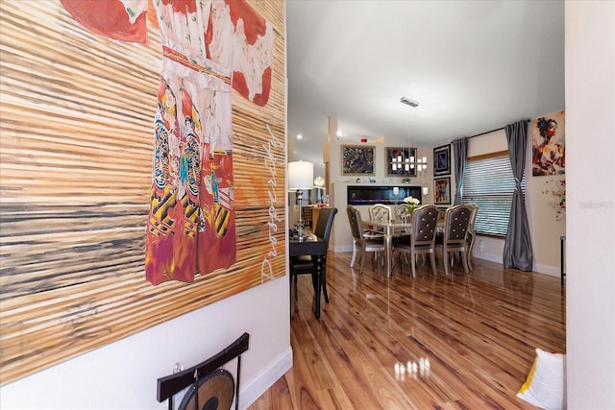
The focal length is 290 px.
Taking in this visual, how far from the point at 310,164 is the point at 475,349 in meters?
2.03

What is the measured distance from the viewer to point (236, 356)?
4.36 feet

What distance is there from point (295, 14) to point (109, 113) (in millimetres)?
2987

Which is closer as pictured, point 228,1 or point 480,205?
point 228,1

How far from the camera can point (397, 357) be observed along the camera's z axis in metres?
1.99

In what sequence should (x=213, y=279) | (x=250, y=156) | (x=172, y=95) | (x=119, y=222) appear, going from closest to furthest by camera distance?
(x=119, y=222)
(x=172, y=95)
(x=213, y=279)
(x=250, y=156)

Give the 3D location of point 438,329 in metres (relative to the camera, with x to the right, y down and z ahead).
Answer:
(1.11, 1.06, 2.43)

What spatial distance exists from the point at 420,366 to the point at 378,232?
334 centimetres

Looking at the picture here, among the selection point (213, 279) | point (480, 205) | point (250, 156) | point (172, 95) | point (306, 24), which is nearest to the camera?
point (172, 95)

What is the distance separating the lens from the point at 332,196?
651 centimetres

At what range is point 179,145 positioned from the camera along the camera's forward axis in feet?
3.65

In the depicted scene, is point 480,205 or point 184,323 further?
point 480,205

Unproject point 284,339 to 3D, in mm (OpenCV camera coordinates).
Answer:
(-146, 867, 1847)

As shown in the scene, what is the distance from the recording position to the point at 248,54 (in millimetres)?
1530

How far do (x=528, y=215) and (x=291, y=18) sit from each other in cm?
461

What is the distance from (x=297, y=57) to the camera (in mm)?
4191

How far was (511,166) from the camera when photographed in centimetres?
482

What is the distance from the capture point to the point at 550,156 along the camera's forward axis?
427 centimetres

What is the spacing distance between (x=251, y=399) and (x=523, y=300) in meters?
3.13

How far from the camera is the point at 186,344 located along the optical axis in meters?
1.17

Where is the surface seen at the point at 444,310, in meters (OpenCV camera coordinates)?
(1.37, 1.06, 2.87)

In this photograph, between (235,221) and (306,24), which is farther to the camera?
(306,24)

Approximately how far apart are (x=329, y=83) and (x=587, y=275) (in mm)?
4338
